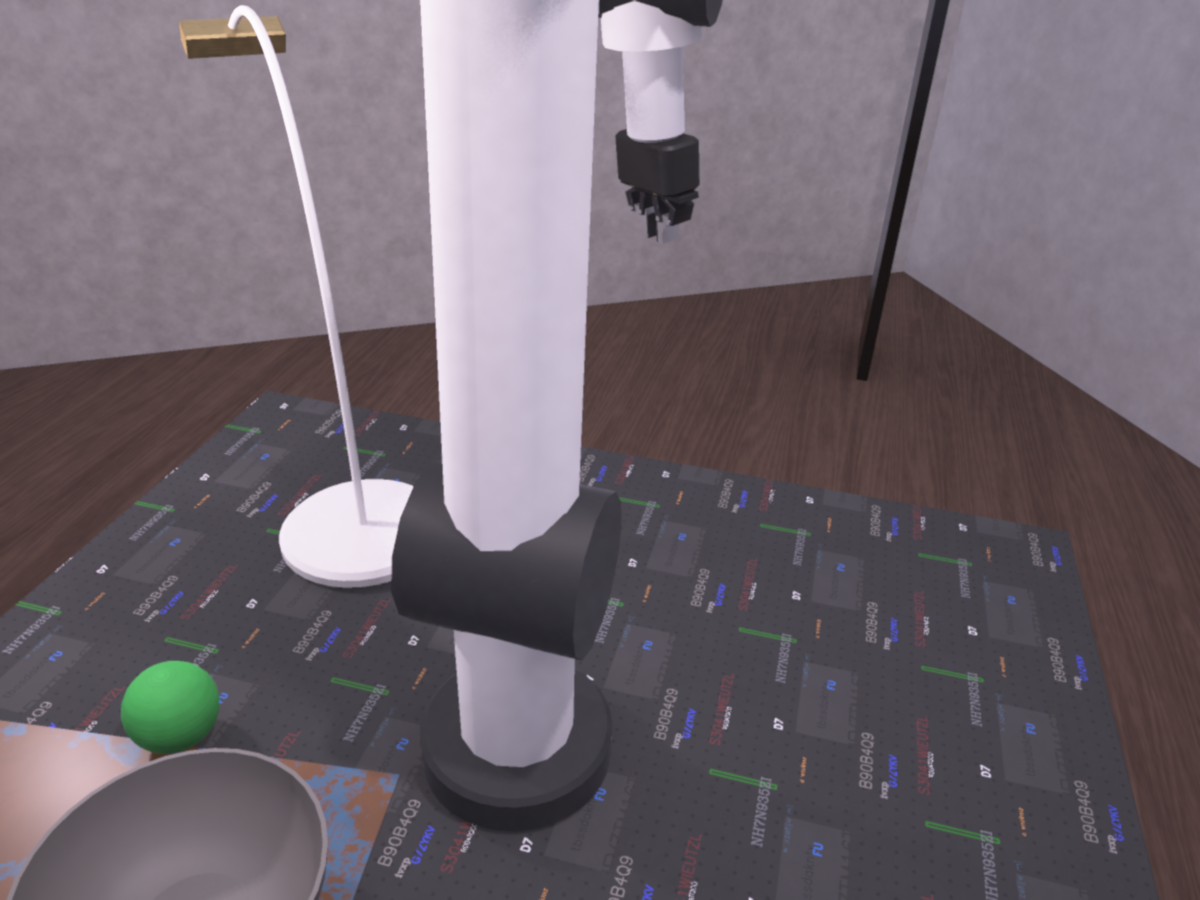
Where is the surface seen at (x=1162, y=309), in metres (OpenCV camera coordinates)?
(1.607, -0.401, 2.647)

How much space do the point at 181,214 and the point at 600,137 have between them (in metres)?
1.33

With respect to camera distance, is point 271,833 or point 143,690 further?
point 143,690

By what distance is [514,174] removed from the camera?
43.6cm

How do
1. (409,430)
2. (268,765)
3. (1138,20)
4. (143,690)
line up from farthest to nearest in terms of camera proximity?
(1138,20) → (409,430) → (143,690) → (268,765)

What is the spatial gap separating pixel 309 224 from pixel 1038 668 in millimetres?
722

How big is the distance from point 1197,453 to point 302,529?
2.61m

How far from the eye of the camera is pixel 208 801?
62.9cm

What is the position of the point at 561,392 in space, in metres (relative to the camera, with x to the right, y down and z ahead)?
(-0.021, -0.032, 0.509)

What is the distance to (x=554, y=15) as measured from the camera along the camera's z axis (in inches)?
16.02

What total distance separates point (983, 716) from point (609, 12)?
2.116ft

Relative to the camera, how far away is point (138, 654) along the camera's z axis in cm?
77.7

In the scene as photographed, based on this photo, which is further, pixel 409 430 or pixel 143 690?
pixel 409 430

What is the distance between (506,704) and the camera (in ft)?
2.03

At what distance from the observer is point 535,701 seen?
622 mm

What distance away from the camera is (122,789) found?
0.61 m

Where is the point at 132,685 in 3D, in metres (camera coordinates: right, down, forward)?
(-0.339, 0.171, 0.672)

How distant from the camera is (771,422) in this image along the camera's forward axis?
2.74 metres

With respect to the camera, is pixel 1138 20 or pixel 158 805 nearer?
pixel 158 805

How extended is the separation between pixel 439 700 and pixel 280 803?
13.1cm

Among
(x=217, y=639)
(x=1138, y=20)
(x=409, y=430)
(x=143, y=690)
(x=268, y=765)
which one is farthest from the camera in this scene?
(x=1138, y=20)

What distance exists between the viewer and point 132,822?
611 millimetres

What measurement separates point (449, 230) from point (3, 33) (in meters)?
2.64
